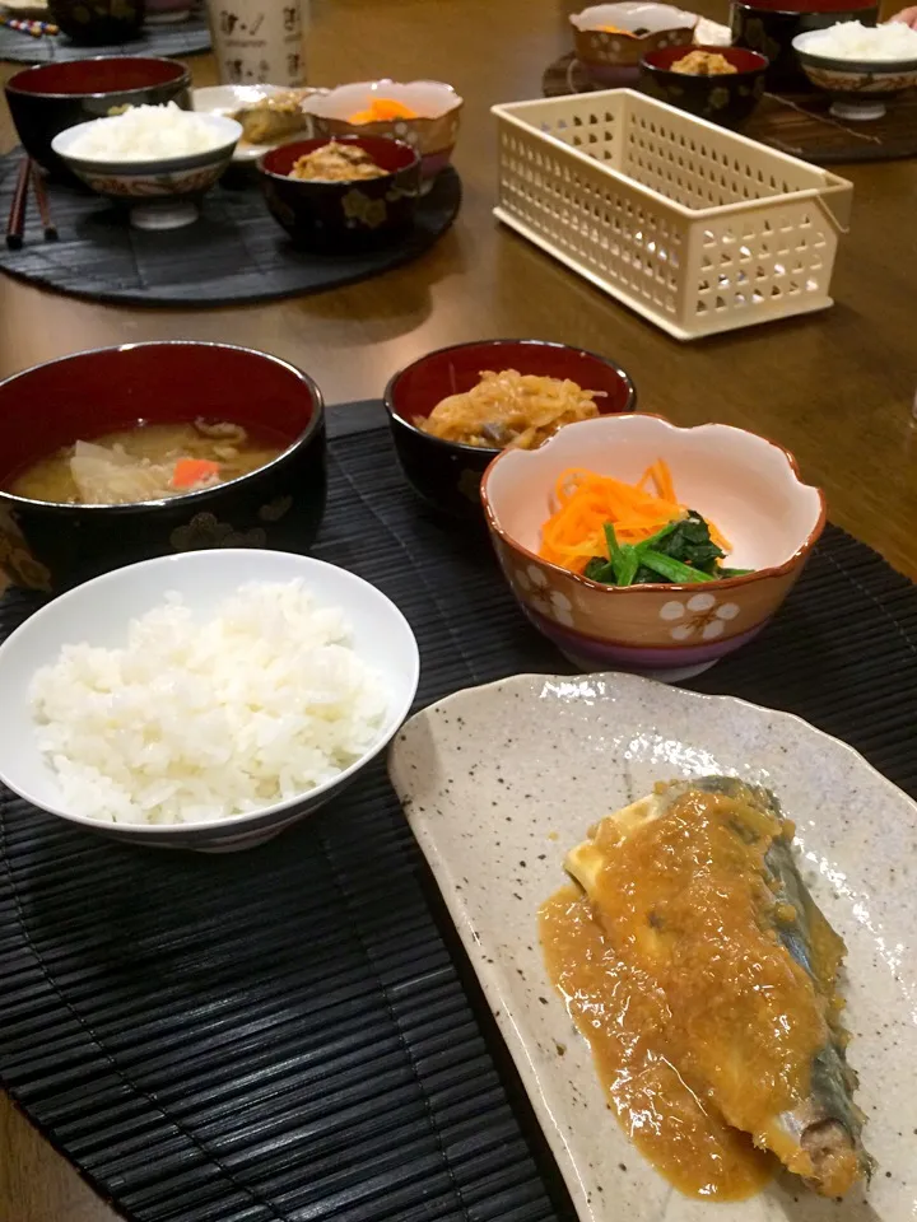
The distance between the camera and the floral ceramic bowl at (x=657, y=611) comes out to 0.58 m.
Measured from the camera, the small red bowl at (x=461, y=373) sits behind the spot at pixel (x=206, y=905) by 0.18 m.
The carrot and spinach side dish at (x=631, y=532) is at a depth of 0.64 m.
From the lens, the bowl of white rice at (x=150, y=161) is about 0.94 m away.
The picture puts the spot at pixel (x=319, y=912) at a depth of 0.54 m.
